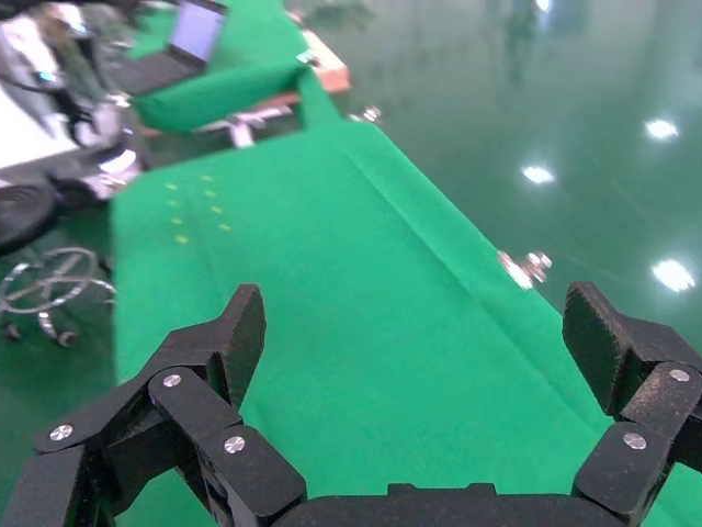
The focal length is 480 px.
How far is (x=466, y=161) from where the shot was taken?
91.3 centimetres

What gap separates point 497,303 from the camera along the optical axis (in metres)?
0.637

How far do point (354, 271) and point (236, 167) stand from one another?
42.0 centimetres

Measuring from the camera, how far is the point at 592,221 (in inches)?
28.56

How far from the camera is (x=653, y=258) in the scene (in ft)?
2.133

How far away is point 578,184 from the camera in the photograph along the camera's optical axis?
0.792 metres

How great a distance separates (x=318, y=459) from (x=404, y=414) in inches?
4.29

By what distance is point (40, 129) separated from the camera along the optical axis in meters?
1.753

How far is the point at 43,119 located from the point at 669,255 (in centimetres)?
194.3

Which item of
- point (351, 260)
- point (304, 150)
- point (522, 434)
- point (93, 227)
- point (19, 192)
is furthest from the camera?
point (93, 227)

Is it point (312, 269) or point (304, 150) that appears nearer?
point (312, 269)

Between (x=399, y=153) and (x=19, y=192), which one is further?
(x=19, y=192)

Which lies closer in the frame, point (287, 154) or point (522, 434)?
point (522, 434)

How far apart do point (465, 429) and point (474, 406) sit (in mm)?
30

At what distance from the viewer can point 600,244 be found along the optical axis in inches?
27.05

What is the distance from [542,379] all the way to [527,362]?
0.090 ft

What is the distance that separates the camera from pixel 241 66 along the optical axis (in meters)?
1.420

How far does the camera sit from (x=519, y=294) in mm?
640

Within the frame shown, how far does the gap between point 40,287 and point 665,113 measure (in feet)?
5.477

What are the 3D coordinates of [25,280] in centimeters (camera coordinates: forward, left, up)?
(151.6, 98.6, -5.2)

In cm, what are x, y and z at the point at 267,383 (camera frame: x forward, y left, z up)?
(61.5, 10.6, -15.3)

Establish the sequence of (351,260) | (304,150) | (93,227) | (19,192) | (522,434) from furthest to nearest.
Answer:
(93,227) > (19,192) > (304,150) > (351,260) > (522,434)

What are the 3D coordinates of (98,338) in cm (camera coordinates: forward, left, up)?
(139.6, 71.2, -21.3)
